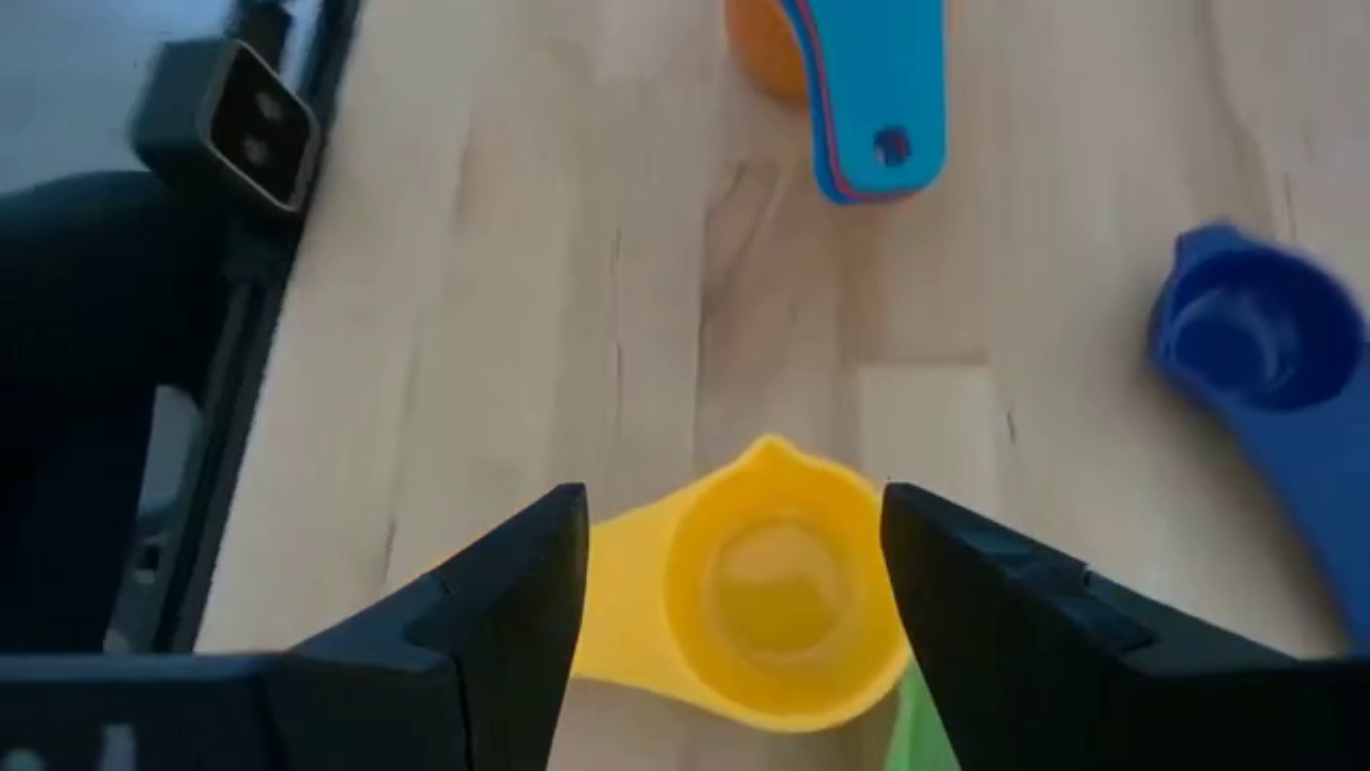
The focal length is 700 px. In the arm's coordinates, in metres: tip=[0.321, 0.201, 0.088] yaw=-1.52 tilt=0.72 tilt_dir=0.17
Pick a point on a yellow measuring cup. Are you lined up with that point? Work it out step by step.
Yellow measuring cup: at (782, 583)
Where the gripper would land if lowered straight down: (752, 569)
Error right in the picture ≈ 0.008 m
Error up in the picture ≈ -0.003 m
Picture right, in the arm's axes = (cos(yaw), sin(yaw)) = (cos(-1.52), sin(-1.52)) = (0.051, -0.999)
Picture up, in the arm's axes = (-sin(yaw), cos(yaw)) = (0.999, 0.051)
Move = error right × picture right + error up × picture up = 0.008 × (0.051, -0.999) + (-0.003) × (0.999, 0.051) = (-0.003, -0.008) m
Target = tip + move = (0.321, 0.201) + (-0.003, -0.008) = (0.318, 0.193) m
Distance to move = √((-0.003)² + (-0.008)²) = 0.009 m
Lined up (within 0.02 m)? 0.009 < 0.02, so yes
